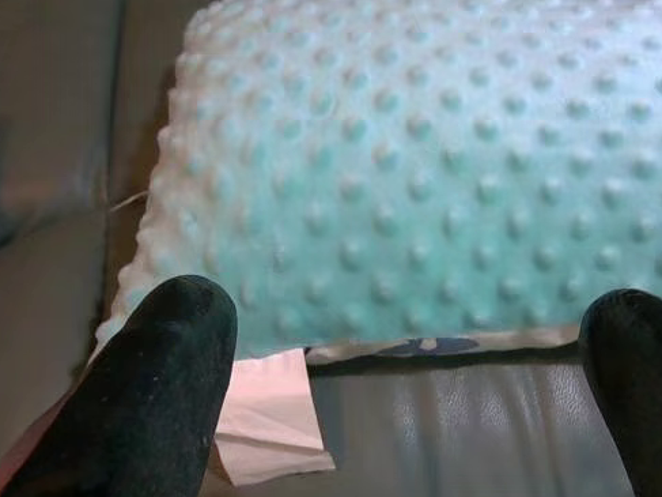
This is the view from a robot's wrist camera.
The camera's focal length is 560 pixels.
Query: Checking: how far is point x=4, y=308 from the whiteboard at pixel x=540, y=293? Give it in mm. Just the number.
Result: No whiteboard visible.
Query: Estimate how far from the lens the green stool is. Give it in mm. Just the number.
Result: Can't see any green stool.
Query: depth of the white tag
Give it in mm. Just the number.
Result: 231
